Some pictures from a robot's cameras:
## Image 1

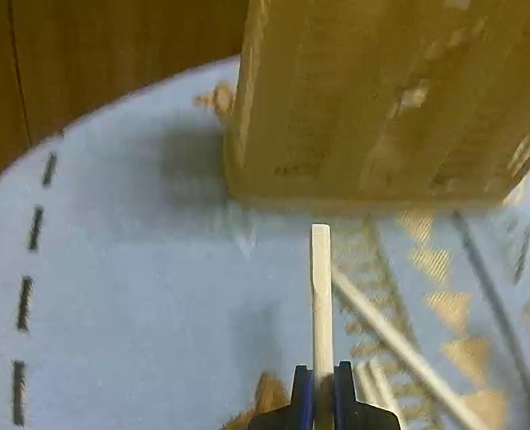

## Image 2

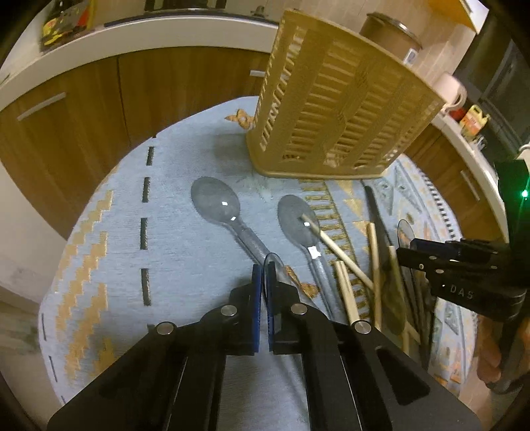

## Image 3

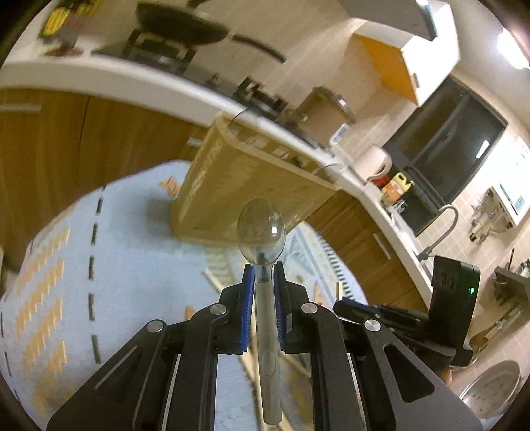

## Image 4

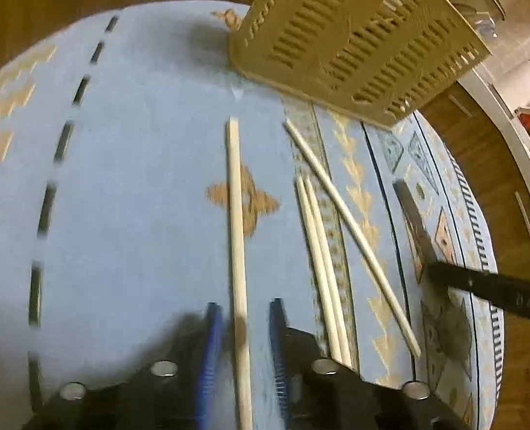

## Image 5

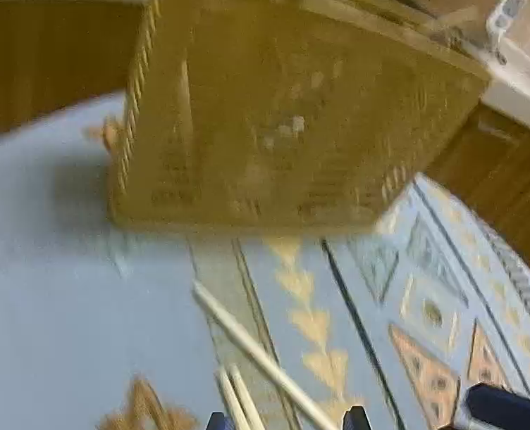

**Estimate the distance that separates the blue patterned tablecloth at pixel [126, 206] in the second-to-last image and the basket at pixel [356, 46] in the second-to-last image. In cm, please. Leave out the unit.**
18.8

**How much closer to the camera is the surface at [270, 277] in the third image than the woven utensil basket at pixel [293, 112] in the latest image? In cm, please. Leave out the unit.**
8.4

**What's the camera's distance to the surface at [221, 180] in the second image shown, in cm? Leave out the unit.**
17.2

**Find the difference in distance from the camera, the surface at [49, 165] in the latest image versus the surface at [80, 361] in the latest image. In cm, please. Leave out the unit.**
7.8

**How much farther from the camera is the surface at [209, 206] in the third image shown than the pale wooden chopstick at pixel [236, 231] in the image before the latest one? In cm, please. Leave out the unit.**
5.9

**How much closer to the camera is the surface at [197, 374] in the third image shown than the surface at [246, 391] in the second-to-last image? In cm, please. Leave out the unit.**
7.7

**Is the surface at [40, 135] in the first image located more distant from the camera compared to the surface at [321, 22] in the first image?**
Yep.

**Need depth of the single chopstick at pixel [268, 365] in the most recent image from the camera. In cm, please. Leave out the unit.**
20.0

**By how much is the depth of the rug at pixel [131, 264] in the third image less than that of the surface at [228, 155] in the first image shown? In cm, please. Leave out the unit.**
5.5

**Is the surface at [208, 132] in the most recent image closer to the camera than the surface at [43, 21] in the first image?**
Yep.

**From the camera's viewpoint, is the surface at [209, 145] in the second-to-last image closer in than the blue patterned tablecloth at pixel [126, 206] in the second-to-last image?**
Nope.

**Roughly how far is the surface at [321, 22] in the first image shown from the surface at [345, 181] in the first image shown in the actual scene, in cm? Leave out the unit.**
8.8

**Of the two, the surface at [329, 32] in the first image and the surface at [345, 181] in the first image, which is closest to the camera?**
surface at [329, 32] in the first image

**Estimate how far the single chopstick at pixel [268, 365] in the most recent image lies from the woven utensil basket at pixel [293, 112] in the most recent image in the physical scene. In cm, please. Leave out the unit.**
12.1

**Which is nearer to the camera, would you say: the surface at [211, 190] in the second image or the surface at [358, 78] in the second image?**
surface at [358, 78] in the second image

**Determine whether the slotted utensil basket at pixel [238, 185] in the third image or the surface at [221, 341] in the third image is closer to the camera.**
surface at [221, 341] in the third image

